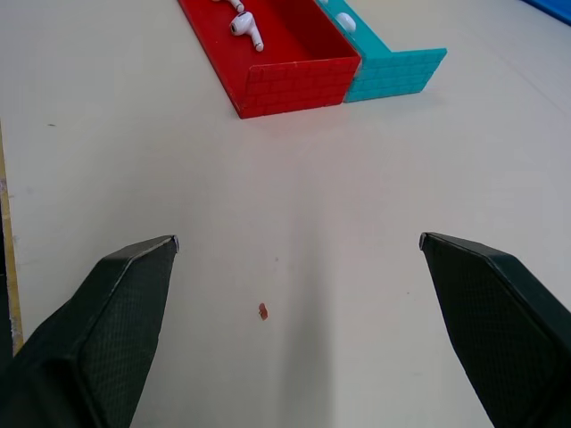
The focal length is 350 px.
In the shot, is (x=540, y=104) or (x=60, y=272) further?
(x=540, y=104)

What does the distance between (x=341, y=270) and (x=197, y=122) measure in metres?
0.116

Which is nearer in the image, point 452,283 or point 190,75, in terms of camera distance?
point 452,283

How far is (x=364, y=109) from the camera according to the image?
0.807 feet

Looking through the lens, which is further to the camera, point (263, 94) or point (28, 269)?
point (263, 94)

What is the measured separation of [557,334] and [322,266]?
114mm

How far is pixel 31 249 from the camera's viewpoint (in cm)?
14.1

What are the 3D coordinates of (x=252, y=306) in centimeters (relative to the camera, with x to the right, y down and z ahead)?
(-1.1, 4.0, 14.8)

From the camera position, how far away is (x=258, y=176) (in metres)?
0.188

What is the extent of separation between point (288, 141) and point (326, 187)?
0.038 meters

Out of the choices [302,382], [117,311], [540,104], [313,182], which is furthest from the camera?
[540,104]

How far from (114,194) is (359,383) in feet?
0.445

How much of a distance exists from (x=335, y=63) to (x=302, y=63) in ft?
0.080

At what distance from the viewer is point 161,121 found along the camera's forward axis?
195 millimetres

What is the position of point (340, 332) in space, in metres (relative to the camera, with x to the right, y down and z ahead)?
(0.026, 0.052, 0.150)

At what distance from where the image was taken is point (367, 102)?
25.2 cm

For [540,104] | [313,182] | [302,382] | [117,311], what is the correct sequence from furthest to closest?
[540,104] > [313,182] > [302,382] > [117,311]

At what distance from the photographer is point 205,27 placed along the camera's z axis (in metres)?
0.253

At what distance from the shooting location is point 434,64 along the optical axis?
0.827ft

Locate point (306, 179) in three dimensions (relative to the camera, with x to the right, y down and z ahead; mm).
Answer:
(15, -18, 196)

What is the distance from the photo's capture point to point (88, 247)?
0.480 feet

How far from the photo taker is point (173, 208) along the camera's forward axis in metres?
0.166

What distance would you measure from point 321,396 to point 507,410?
82 mm
